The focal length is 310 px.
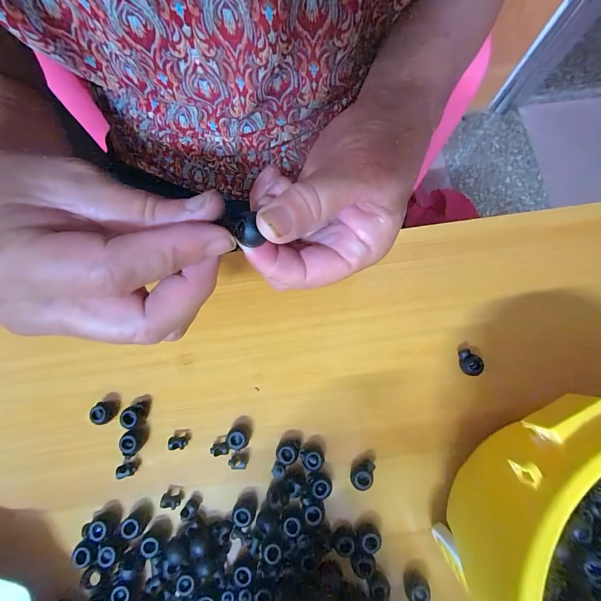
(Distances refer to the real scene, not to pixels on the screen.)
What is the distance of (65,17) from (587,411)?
0.385m

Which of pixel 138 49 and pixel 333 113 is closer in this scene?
pixel 138 49

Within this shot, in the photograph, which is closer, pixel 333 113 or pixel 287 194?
pixel 287 194

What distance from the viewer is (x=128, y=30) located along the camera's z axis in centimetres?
20.4

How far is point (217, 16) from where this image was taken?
20.1 cm

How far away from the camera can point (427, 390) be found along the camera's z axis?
23.4 centimetres

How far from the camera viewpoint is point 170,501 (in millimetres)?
211

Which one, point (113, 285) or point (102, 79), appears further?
point (102, 79)

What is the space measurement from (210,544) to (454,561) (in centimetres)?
15.3

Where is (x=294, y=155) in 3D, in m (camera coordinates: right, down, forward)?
(-0.006, -0.143, 0.304)

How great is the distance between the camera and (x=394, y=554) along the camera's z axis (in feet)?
0.692

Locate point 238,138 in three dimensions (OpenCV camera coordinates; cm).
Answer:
(-5.6, -14.6, 27.9)

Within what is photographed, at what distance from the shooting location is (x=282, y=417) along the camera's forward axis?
231 mm

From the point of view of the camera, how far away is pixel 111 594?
0.641ft

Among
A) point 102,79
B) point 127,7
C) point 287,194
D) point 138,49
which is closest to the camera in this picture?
point 287,194

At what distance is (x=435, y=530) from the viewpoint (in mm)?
201

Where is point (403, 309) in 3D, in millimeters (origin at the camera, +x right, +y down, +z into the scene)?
(83, 7, 250)

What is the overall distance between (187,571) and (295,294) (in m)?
0.197

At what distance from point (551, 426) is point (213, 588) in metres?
0.218

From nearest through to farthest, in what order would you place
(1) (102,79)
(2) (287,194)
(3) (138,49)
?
(2) (287,194) < (3) (138,49) < (1) (102,79)

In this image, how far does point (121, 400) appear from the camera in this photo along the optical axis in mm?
232

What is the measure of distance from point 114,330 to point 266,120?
232 mm

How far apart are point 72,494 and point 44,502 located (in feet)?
0.066
